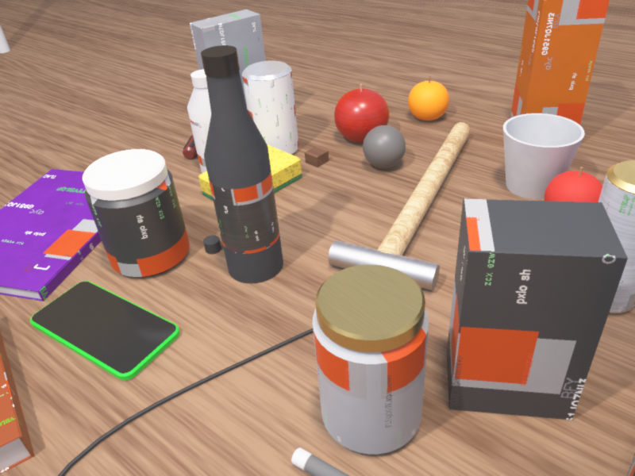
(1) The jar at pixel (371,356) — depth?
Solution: 34.4 cm
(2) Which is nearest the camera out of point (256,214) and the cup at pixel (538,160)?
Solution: Point (256,214)
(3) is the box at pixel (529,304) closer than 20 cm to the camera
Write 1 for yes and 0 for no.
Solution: 0
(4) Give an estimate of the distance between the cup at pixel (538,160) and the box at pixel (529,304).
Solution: 31.4 cm
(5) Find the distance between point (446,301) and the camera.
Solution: 53.2 cm
